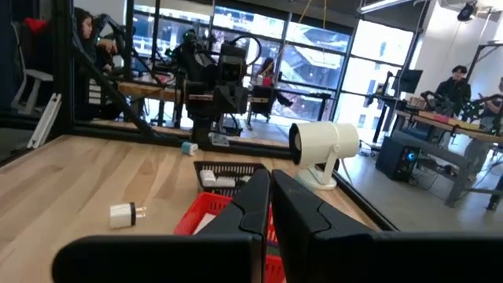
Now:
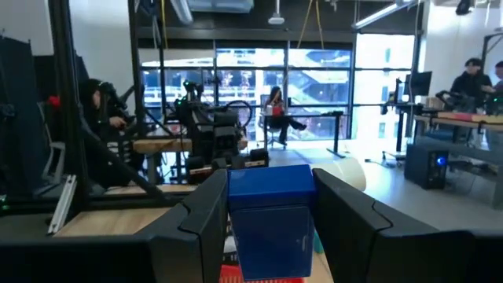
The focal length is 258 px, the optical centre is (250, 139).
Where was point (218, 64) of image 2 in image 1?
[214, 23]
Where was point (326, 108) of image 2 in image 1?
[315, 89]
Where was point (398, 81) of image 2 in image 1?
[390, 74]
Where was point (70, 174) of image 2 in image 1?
[55, 93]
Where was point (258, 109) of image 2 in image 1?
[248, 78]
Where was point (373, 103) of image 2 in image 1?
[360, 93]
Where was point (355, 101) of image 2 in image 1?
[343, 88]
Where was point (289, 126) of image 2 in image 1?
[276, 100]
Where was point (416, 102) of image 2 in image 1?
[401, 98]
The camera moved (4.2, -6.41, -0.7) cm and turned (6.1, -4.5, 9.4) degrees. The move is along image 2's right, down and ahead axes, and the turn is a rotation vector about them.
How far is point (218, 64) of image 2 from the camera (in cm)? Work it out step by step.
In image 1: (214, 23)
Lens distortion: small
Without the rotation = (214, 23) rotated by (-6.1, 4.5, -9.4) degrees = (220, 61)
Disparity in y = 61 − 64 = -3 px, too small to triangulate
Depth by eye ≈ 432.7 cm
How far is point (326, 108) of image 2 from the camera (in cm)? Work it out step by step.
In image 1: (315, 89)
Lens distortion: small
Without the rotation = (315, 89) rotated by (-6.1, 4.5, -9.4) degrees = (329, 105)
Disparity in x = 329 − 326 = 3 px, too small to triangulate
Depth by eye ≈ 456.8 cm
